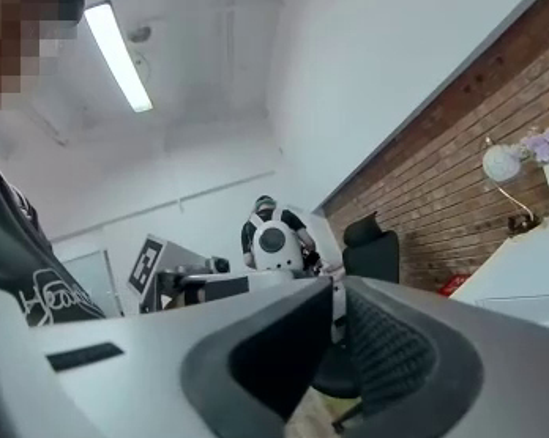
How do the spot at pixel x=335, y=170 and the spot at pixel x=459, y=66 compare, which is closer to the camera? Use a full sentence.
Depth-wise, of the spot at pixel x=335, y=170 and the spot at pixel x=459, y=66, the nearer is the spot at pixel x=459, y=66.

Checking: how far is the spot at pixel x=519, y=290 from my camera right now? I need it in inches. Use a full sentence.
The spot at pixel x=519, y=290 is at a depth of 15.9 inches.

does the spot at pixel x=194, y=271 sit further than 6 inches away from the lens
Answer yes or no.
Yes.

